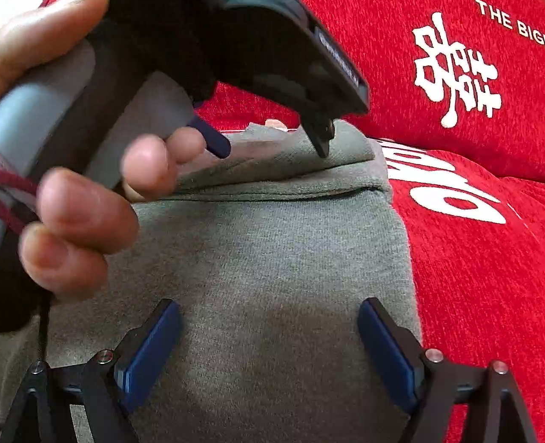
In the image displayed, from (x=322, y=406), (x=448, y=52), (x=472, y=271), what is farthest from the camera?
(x=448, y=52)

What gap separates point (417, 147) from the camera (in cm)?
38.9

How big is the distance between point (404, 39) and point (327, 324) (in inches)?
16.38

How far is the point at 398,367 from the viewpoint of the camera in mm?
68

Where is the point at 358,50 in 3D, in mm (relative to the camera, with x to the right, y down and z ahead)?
(128, -254, 312)

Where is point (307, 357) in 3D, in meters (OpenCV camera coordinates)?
(0.015, 0.057, 0.099)

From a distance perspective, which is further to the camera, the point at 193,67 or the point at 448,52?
the point at 448,52

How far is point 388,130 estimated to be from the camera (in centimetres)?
37.5

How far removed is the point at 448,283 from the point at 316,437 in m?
0.116

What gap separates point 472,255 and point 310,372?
0.480ft

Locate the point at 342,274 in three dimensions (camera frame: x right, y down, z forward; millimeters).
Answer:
(37, 28, 132)

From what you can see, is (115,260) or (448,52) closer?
(115,260)

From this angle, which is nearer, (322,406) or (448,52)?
(322,406)

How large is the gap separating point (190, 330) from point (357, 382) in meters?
0.077

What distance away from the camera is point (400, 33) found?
0.292m

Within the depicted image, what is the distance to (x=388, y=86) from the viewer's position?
0.326m

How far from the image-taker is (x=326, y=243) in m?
0.152

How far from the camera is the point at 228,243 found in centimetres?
15.7

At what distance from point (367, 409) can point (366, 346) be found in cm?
2.7

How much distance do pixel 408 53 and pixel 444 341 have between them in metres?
0.391

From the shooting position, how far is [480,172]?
1.054 feet

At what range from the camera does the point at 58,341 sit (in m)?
0.098

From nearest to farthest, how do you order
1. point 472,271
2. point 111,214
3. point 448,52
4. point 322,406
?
1. point 111,214
2. point 322,406
3. point 472,271
4. point 448,52
